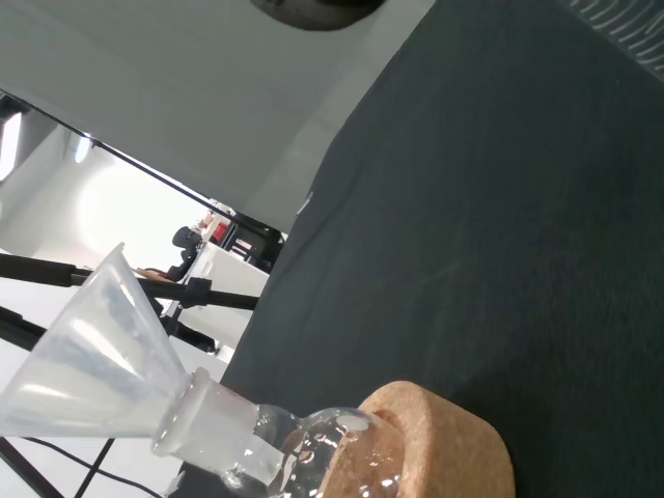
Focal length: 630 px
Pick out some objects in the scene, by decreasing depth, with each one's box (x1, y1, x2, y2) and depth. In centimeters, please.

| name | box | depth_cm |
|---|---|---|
| black tripod | [0, 254, 258, 350] | 91.0 |
| cork ring stand | [324, 382, 515, 498] | 17.2 |
| clear plastic funnel | [0, 245, 187, 437] | 15.9 |

